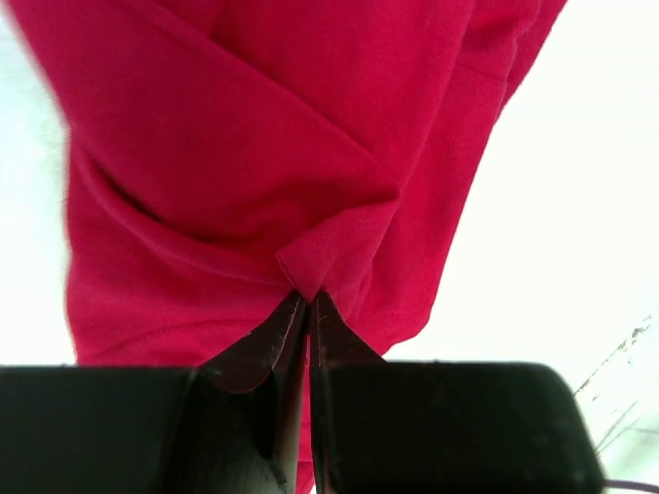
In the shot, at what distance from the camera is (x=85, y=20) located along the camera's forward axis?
0.377 ft

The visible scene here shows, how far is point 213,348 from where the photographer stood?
181 millimetres

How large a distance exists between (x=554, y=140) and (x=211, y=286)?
176 mm

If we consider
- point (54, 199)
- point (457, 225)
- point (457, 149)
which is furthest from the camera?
point (457, 225)

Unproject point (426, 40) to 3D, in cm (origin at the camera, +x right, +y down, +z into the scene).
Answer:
(3.5, -7.5, 14.0)

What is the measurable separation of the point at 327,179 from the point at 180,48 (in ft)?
0.22

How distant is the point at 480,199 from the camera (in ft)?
0.66

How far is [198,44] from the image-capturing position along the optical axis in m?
0.12

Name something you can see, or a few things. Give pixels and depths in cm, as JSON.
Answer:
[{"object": "red t-shirt", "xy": [257, 134], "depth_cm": 14.2}]

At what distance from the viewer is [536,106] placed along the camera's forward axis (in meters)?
0.18

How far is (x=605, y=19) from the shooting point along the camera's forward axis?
17.3 cm

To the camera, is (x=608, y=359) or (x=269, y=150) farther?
(x=608, y=359)

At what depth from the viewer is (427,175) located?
17.2 cm

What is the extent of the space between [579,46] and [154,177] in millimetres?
187

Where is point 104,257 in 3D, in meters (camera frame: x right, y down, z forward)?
(-0.085, 0.002, 0.154)

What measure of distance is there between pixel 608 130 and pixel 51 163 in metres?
0.25

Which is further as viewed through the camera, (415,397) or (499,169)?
(499,169)

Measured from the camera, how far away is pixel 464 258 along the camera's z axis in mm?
217
